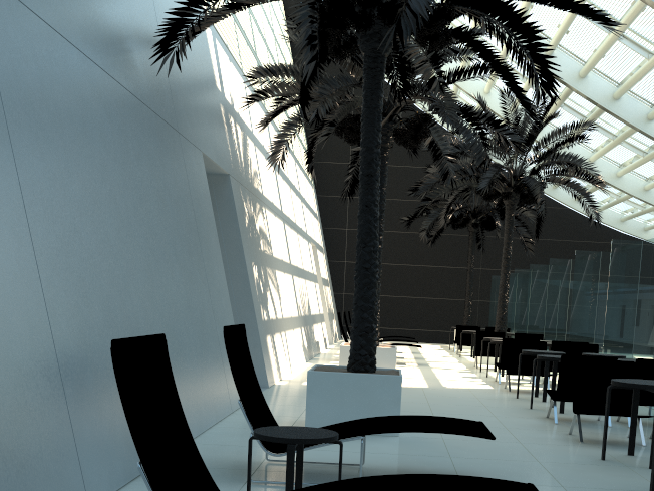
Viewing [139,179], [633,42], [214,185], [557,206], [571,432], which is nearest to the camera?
[139,179]

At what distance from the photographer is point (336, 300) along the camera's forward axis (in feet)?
113

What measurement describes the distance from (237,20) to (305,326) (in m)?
6.79

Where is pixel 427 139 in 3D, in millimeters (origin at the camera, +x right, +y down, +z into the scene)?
(1896, -1942, 16956)

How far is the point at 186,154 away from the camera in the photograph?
1076cm

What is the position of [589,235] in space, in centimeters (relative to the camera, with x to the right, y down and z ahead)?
(1008, -40, 3384)

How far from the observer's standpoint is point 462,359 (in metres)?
23.8

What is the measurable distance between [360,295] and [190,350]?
1976mm

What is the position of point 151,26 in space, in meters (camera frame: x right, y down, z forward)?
(-1.89, -2.32, 10.32)

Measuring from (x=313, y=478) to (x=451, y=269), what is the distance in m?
28.0

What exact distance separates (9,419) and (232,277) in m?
9.10

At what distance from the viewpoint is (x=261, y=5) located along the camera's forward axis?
25.3 metres

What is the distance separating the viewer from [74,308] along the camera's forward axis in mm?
5919

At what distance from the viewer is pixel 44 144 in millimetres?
6091

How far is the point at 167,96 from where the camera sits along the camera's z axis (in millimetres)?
10347

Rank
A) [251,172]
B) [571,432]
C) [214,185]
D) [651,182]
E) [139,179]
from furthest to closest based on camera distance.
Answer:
[651,182] > [251,172] > [214,185] > [571,432] > [139,179]

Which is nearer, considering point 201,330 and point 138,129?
point 138,129

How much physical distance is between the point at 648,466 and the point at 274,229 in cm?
1156

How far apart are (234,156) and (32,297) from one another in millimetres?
9557

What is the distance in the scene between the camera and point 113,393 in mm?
6297

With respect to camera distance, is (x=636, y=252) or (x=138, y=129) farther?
(x=636, y=252)

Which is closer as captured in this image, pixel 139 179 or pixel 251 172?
pixel 139 179

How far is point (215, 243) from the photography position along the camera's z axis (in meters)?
11.5
